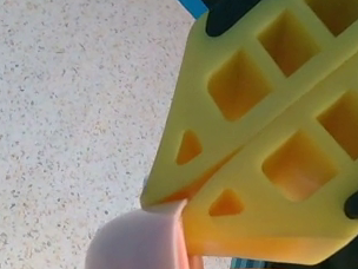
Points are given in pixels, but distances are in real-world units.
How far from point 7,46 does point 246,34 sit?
1.192 ft

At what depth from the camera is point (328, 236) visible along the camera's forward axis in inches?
2.90

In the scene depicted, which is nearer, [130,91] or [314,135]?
[314,135]

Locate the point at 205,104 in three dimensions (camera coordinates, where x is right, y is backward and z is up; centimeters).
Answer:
(0.5, -8.6, 0.5)

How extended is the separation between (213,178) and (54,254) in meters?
0.30

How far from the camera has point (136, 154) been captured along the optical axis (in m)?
0.46

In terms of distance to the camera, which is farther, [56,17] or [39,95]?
[56,17]

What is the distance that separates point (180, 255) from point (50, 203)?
0.32 meters

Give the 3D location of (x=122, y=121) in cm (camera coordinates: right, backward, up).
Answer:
(-5.3, -46.6, 1.1)

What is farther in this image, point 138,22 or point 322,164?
point 138,22

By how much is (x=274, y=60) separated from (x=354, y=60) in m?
0.02

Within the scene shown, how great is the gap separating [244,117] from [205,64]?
0.52 inches

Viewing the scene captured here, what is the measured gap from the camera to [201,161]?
8.4cm

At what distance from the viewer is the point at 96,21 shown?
502mm

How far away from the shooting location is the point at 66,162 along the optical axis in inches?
15.72

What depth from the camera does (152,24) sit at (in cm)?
57.0

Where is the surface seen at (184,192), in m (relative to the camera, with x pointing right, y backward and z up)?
(0.001, -0.084, -0.011)

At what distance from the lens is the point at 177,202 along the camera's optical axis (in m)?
0.08

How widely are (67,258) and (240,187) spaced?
0.31m

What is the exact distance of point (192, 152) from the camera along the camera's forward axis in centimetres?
8.8

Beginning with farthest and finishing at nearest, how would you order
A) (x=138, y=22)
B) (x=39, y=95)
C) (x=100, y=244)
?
(x=138, y=22) > (x=39, y=95) > (x=100, y=244)

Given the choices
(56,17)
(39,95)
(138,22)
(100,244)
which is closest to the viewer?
(100,244)

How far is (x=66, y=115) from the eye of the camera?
42.2cm
